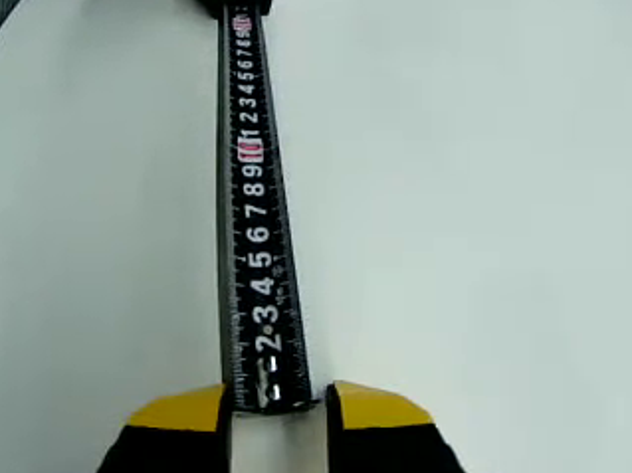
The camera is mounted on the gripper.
Input: What is the distance between the camera and the spot at <185, 123>? Tell me briefly.
Output: Somewhere near 18.7 cm.
Input: How far is the spot at <125, 135> from the spot at <183, 365>? Tell me briefly.
Output: Estimated: 11.3 cm.
Input: How far off is the spot at <587, 226> from whoever took this picture? Answer in a sentence.
Output: That's 17.7 cm.
Input: Which is nearer to us in this shot, the spot at <248, 190> or the spot at <533, 46>? Tell me briefly.
Output: Should be the spot at <248, 190>.
Input: Give me the range from the camera to the spot at <179, 236>. Tell me briefly.
Output: 15.9 cm from the camera.
Input: In terms of distance to the camera, which is greater: the spot at <183, 365> or the spot at <125, 135>? Tell me briefly.
Output: the spot at <125, 135>
Input: How distant is the spot at <533, 46> from the spot at <248, 190>? Tell me briefly.
Output: About 23.7 cm.
